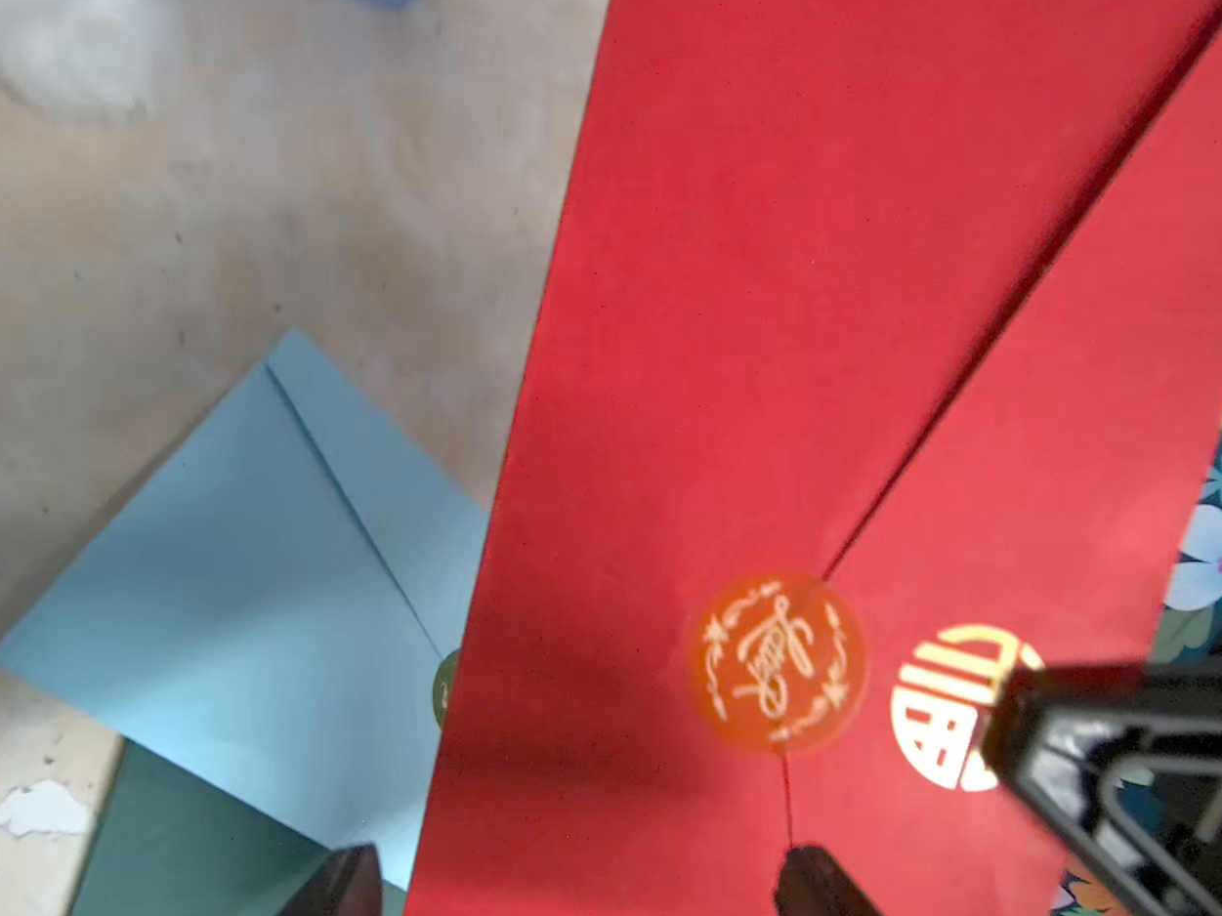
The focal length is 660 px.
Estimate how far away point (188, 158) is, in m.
0.19
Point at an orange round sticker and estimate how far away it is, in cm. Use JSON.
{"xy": [778, 664], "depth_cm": 11.5}
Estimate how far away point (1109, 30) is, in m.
0.10
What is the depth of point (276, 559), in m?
0.18
